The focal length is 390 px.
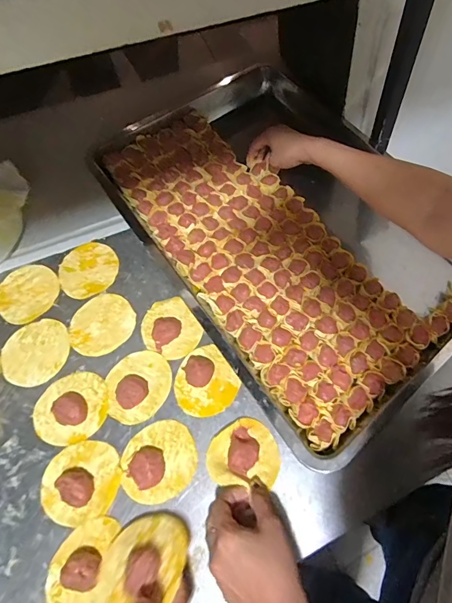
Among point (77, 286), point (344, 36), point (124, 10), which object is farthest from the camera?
point (77, 286)

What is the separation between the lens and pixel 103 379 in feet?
1.854

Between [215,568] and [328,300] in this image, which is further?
[328,300]

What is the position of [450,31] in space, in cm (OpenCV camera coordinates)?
(37.4, -45.2, 53.3)

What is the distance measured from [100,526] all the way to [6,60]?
0.499 metres

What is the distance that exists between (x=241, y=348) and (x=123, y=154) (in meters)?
0.378

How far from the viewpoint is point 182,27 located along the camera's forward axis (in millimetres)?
418

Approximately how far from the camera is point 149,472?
50.0cm

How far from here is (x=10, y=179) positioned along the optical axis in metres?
0.647

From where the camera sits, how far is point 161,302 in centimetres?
58.9

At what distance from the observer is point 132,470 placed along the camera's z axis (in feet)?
1.645

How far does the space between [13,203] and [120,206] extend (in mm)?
170

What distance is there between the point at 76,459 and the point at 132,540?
0.375ft

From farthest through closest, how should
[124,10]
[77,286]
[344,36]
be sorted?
1. [77,286]
2. [344,36]
3. [124,10]

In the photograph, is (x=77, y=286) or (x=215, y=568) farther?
(x=77, y=286)

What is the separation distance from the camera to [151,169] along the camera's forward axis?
25.14 inches

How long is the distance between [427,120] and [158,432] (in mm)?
806

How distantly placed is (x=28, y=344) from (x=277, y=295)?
13.04 inches

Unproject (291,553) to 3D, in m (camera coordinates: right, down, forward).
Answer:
(0.069, 0.227, 0.412)

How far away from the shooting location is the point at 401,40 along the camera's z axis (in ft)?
1.445

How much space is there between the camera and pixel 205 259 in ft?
1.873

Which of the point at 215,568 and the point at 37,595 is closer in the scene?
the point at 215,568

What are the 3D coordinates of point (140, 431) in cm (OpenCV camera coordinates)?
(-9.1, 14.3, 53.2)
